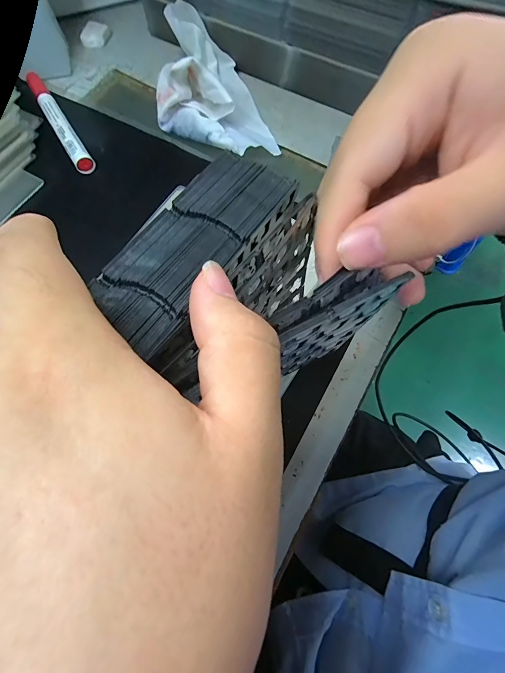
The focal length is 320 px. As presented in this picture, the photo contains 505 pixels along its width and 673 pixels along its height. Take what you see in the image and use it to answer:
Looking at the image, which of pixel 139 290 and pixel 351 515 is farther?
pixel 351 515

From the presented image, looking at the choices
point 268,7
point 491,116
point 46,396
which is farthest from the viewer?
point 268,7

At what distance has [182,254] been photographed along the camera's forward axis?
113mm

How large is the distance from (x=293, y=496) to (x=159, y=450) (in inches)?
6.95

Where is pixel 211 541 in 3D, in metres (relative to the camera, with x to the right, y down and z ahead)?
(-0.008, 0.040, 0.063)

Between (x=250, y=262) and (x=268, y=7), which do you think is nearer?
(x=250, y=262)

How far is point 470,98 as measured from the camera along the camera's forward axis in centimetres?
9.3

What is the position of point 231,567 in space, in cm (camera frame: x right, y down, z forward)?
(-0.4, 4.5, 6.3)

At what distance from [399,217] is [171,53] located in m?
0.406

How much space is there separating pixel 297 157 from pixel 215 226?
245mm

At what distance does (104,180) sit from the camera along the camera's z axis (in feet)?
0.999

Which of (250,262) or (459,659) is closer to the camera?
(250,262)

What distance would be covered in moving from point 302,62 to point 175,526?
1.258 ft

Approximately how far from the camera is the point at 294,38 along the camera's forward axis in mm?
285

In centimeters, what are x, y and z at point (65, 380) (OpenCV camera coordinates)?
(-3.9, 0.9, 6.7)

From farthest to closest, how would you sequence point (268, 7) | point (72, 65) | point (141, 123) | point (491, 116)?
point (72, 65)
point (141, 123)
point (268, 7)
point (491, 116)

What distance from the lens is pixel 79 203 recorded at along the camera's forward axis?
0.297 m

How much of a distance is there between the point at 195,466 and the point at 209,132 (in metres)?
0.319

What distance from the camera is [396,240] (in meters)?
0.099

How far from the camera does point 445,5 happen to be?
0.744ft

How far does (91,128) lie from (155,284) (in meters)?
0.310

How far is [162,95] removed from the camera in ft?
0.992

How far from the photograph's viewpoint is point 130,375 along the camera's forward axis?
0.072 m
